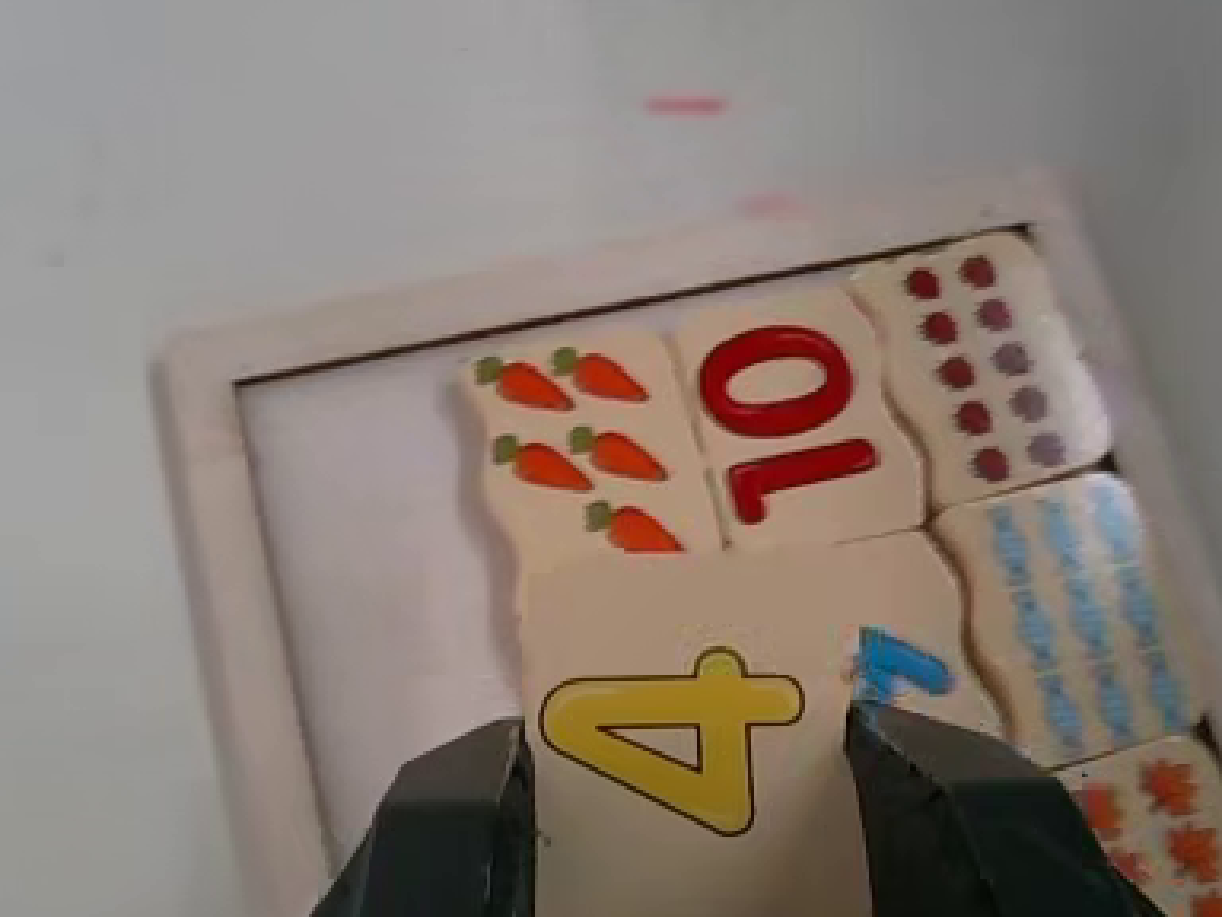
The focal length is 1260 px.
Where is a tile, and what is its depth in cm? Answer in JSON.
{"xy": [988, 377], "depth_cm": 16.8}
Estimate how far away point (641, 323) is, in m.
0.17
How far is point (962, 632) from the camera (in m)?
0.16
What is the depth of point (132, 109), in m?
0.17
